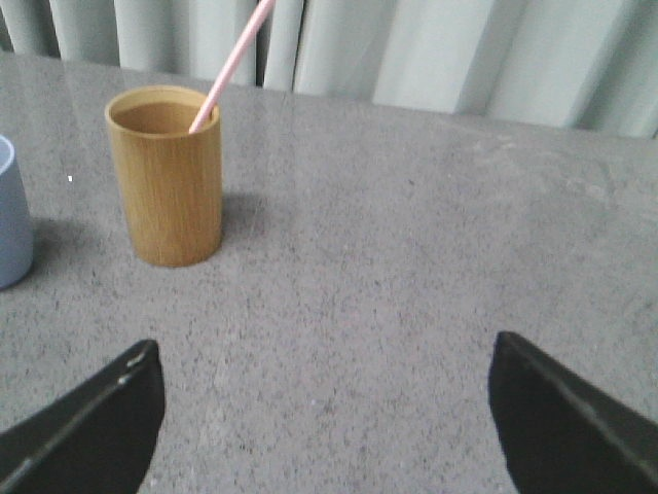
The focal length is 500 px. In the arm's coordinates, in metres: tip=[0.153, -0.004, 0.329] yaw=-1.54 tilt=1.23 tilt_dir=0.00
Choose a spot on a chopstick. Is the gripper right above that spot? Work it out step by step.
Chopstick: pixel (233, 61)
Going straight down, the gripper lands: below the picture
Offset right in the picture ~ -0.070 m
Offset up in the picture ~ 0.309 m
Picture right, in the arm's axes = (cos(yaw), sin(yaw)) = (cos(-1.54), sin(-1.54)) = (0.031, -1.000)
Picture up, in the arm's axes = (-sin(yaw), cos(yaw)) = (1.000, 0.031)
Move = offset right * picture right + offset up * picture up = -0.070 * (0.031, -1.000) + 0.309 * (1.000, 0.031) = (0.307, 0.080) m
Target = tip + move = (0.153, -0.004) + (0.307, 0.080) = (0.460, 0.076) m
Distance to move = sqrt(0.307**2 + 0.080**2) = 0.317 m
Lined up (within 0.02 m)? 0.317 >= 0.02, so no
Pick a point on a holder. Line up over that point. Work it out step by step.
Holder: pixel (167, 178)
Going straight down, the gripper lands: below the picture
Offset right in the picture ~ -0.114 m
Offset up in the picture ~ 0.244 m
Picture right, in the arm's axes = (cos(yaw), sin(yaw)) = (cos(-1.54), sin(-1.54)) = (0.031, -1.000)
Picture up, in the arm's axes = (-sin(yaw), cos(yaw)) = (1.000, 0.031)
Move = offset right * picture right + offset up * picture up = -0.114 * (0.031, -1.000) + 0.244 * (1.000, 0.031) = (0.240, 0.122) m
Target = tip + move = (0.153, -0.004) + (0.240, 0.122) = (0.393, 0.118) m
Distance to move = sqrt(0.240**2 + 0.122**2) = 0.269 m
Lined up before the move (within 0.02 m)? 0.269 >= 0.02, so no
